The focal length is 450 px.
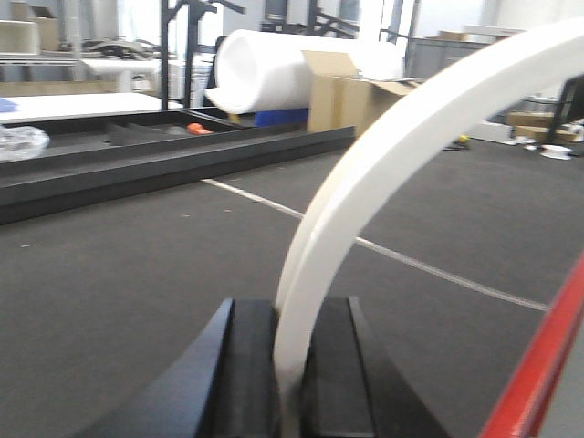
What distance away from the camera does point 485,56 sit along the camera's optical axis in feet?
0.277

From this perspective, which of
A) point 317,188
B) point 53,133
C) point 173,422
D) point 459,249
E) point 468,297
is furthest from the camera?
point 53,133

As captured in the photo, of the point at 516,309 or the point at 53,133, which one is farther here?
the point at 53,133

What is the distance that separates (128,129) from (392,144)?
169.6cm

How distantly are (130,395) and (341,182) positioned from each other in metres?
0.486

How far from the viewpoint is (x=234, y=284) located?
2.442 feet

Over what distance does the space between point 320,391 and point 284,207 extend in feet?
3.235

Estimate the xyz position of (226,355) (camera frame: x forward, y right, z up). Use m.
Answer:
(0.098, -0.012, -0.034)

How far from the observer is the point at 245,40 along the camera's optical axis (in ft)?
5.761

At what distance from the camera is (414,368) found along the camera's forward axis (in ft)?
1.933

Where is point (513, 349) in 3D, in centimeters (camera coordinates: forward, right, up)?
(64.4, 32.9, -21.5)

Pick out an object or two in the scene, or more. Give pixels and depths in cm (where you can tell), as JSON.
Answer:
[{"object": "curved white pipe", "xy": [382, 136], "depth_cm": 9.1}, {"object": "cardboard box", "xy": [357, 100], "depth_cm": 164.3}, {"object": "foam roll", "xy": [273, 69], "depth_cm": 173.0}, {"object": "black tray", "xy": [138, 156]}]

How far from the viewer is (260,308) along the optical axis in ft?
0.368

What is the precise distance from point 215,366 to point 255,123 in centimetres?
192.7

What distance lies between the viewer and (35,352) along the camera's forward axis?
0.567 m

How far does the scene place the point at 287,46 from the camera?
1.788 meters

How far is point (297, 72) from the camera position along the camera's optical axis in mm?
1798
